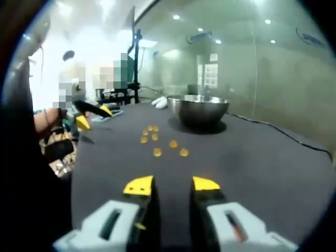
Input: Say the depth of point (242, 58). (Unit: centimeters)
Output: Around 41.7 cm.
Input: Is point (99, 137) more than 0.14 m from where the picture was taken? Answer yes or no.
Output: Yes.
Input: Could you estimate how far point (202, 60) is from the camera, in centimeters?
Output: Around 63.6 cm.
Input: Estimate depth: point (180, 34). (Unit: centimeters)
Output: Around 69.7 cm.
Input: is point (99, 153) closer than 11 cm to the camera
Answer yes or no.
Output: No.
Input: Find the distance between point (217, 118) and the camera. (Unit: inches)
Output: Around 11.2 in.
